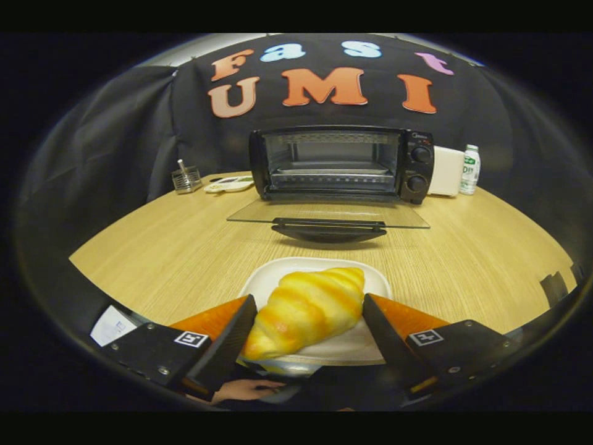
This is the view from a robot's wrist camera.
Input: how far past the spot at (381, 96) is the spot at (216, 151), depth-wise
Output: 13.6 inches
